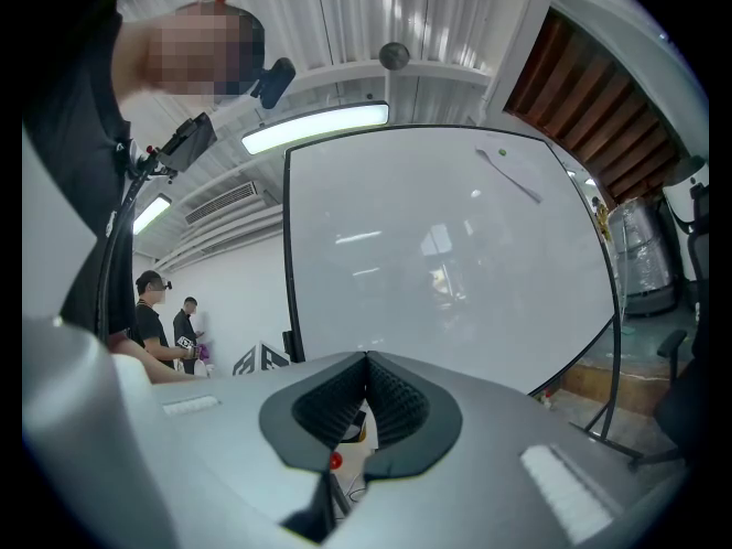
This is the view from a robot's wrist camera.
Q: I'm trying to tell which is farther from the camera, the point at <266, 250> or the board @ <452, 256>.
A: The point at <266, 250> sits farther back.
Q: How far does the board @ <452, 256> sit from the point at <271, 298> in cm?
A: roughly 238.6 cm
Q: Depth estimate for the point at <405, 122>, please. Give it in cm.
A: The depth is 132.8 cm.
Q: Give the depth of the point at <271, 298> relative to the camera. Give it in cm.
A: Around 216.2 cm.
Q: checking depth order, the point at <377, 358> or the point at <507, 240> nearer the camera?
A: The point at <377, 358>.
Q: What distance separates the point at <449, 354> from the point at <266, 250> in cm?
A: Estimated: 265.8 cm.
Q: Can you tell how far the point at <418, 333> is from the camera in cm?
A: 33.7 cm, roughly.
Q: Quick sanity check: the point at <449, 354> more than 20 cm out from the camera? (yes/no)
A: Yes.
